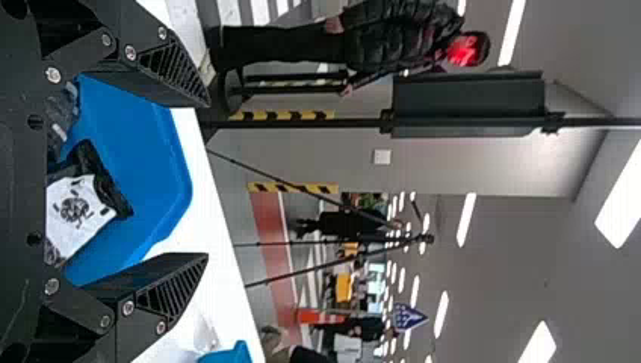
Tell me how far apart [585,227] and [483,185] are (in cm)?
79.5

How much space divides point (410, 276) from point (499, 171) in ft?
21.764

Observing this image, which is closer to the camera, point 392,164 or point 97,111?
point 97,111

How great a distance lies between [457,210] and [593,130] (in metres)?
3.507

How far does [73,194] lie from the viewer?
0.912ft

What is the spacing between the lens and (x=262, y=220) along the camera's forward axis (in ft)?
11.102

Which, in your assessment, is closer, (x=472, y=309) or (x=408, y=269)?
(x=472, y=309)

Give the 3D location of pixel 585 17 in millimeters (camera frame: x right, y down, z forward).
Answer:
(2105, -1296, 2577)

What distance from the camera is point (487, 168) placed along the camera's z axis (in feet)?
8.329

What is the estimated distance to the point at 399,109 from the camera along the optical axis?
1.639 m

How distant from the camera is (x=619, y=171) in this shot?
216.9 centimetres

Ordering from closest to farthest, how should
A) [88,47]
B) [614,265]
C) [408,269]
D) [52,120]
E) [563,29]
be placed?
[88,47], [52,120], [614,265], [563,29], [408,269]

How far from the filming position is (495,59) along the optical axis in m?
4.172

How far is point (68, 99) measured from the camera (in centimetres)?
26.5

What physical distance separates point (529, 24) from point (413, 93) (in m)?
2.725

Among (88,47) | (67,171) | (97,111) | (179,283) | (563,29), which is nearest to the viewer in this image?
(88,47)

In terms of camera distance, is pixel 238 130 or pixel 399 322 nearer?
pixel 238 130

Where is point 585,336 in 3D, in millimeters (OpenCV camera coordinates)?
(1980, 1170, 2424)

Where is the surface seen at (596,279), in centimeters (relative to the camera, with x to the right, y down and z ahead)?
(198.5, 71.3, 233.5)

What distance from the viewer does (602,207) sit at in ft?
7.567

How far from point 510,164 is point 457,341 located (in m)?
3.986

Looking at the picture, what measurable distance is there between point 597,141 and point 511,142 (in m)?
0.575

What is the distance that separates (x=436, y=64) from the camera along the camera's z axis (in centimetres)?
214.2
